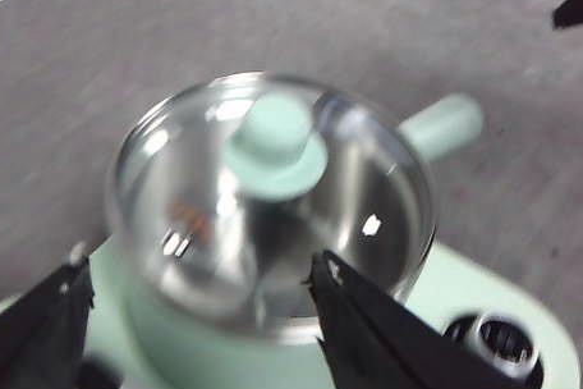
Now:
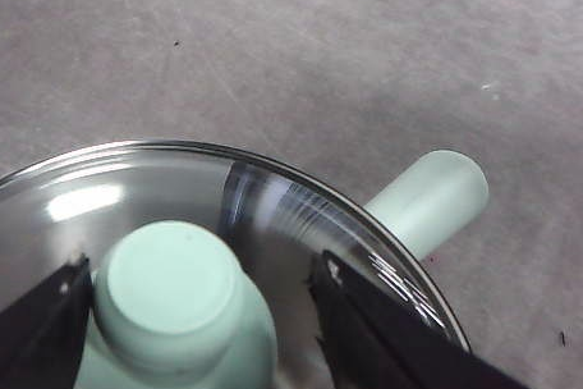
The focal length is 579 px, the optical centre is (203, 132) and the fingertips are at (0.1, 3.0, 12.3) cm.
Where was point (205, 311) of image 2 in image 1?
[294, 129]
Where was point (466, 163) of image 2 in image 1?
[471, 103]
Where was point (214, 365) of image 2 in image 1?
[296, 160]
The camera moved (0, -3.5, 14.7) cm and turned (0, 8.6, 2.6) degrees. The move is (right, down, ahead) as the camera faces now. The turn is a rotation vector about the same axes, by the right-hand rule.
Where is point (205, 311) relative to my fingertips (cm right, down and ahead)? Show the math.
Match in image 1: (294, 129)
Lens distortion: small
Without the rotation = (294, 129) rotated by (0, -8.6, -2.6) degrees = (206, 127)
Shift in y = 127 − 311 = -184 px
Pixels from centre = 127 − 132 = -5 px
Depth = (focal length × move down − pixels from centre × move ahead) / shift = (579 × (-3.5) − (-5) × 14.7) / (-184) = (-2026.5 − (-73.5)) / (-184) = -1953 / (-184) = 10.6 cm
Right of the camera = (x − centre x) × depth / focal length = (205 − 203) × 10.6 / 579 = 0.0 cm
Down from the camera = (y − centre y) × depth / focal length = (311 − 132) × 10.6 / 579 = 3.3 cm
From the fingertips = (right, down, depth) − fingertips = (0.0, 3.3, 10.6) − (0.1, 3.0, 12.3) = (-0.1, 0.3, -1.7) cm
If I closed now, would that point be between the fingertips? yes
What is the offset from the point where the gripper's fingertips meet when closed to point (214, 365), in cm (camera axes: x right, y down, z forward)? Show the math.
Match in image 1: (296, 160)
Lens distortion: small
Without the rotation = (296, 160) rotated by (0, -8.6, -2.6) degrees = (209, 157)
Shift in y = 157 − 365 = -208 px
Pixels from centre = 157 − 132 = 25 px
Depth = (focal length × move down − pixels from centre × move ahead) / shift = (579 × (-3.5) − 25 × 14.7) / (-208) = (-2026.5 − 367.5) / (-208) = -2394 / (-208) = 11.5 cm
Right of the camera = (x − centre x) × depth / focal length = (214 − 203) × 11.5 / 579 = 0.2 cm
Down from the camera = (y − centre y) × depth / focal length = (365 − 132) × 11.5 / 579 = 4.6 cm
From the fingertips = (right, down, depth) − fingertips = (0.2, 4.6, 11.5) − (0.1, 3.0, 12.3) = (0.1, 1.6, -0.8) cm
If I closed now, would that point be between the fingertips? maybe
